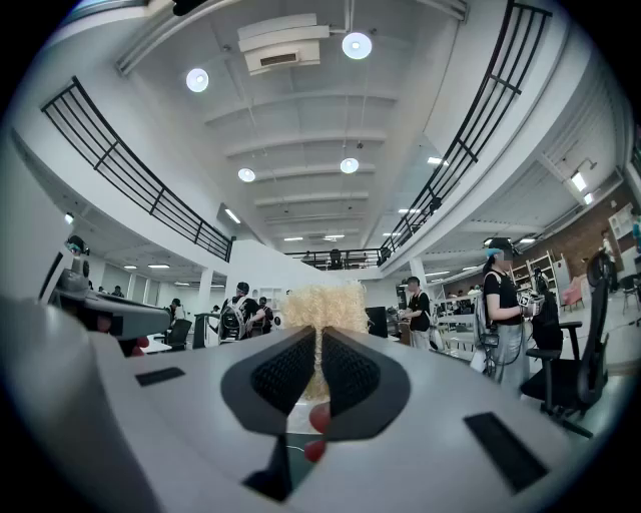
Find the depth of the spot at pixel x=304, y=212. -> Roughly 755.3 cm from the viewpoint.
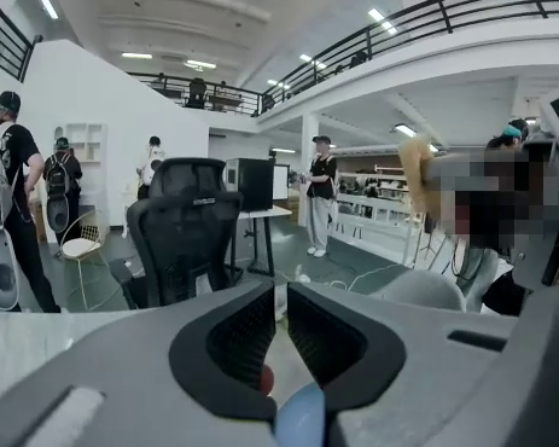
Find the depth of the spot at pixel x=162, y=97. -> Roughly 239.8 cm from the viewpoint.
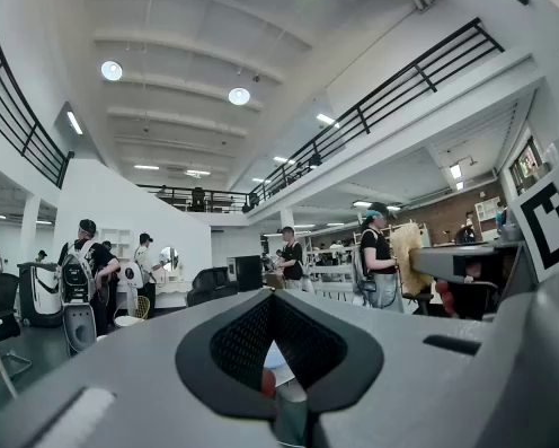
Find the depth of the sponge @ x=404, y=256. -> Roughly 17.4 cm from the viewpoint.
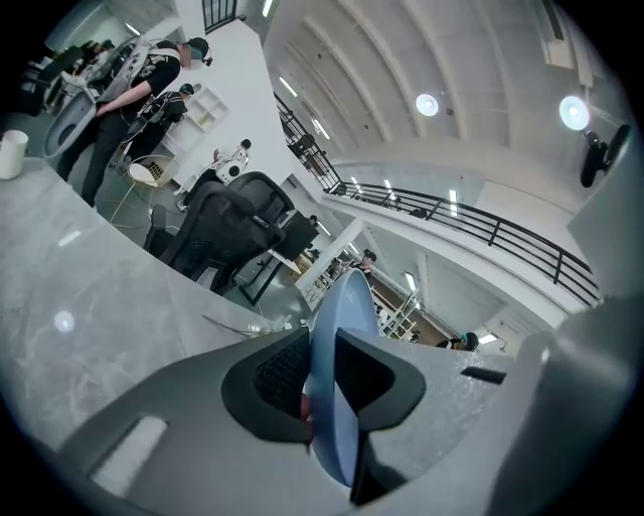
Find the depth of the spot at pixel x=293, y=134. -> Roughly 413.4 cm from the viewpoint.
